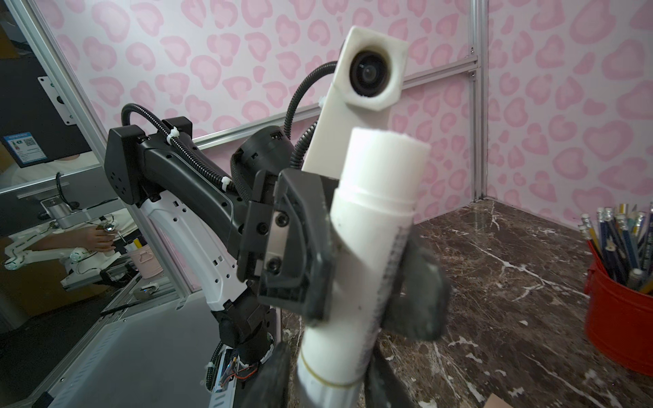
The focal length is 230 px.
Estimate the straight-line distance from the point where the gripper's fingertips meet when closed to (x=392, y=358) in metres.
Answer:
0.363

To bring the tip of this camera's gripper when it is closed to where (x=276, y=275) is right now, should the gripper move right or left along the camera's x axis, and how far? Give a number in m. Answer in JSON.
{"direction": "left", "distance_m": 0.022}

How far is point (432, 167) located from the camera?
76.7 cm

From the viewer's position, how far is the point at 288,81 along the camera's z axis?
0.617 meters

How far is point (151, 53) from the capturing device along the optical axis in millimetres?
541

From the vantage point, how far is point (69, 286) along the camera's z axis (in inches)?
37.12

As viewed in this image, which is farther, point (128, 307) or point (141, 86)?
point (128, 307)

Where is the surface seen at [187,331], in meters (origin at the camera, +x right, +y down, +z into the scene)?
(-0.336, 0.291, 0.562)

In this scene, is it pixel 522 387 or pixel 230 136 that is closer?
pixel 522 387

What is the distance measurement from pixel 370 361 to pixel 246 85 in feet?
2.176

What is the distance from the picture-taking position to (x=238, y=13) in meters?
0.555

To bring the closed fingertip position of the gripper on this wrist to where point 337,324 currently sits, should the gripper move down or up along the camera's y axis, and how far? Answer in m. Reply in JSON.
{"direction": "up", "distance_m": 0.017}

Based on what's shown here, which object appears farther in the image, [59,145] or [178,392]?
[59,145]

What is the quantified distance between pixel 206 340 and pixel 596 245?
0.706 m

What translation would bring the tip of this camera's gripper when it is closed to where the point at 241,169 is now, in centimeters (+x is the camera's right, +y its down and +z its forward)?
(-7.6, -8.1, 11.8)

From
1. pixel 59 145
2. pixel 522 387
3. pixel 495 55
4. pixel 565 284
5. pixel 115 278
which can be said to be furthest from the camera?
pixel 115 278

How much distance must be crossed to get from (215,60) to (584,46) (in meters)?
0.804

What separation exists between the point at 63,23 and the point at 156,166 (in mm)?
528

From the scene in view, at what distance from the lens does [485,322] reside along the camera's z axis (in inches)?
15.54

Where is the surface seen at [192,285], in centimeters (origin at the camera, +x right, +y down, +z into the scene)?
(-40.8, 23.3, 70.6)

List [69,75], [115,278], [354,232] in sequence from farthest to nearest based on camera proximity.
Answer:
[115,278]
[69,75]
[354,232]

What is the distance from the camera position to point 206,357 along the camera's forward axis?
18.80 inches

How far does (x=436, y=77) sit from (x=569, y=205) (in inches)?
17.79

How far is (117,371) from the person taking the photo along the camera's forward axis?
50.7 cm

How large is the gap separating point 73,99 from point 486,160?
112.3cm

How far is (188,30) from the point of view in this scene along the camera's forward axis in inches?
21.45

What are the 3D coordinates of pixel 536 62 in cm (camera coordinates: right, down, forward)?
(50.8, -31.9, 54.7)
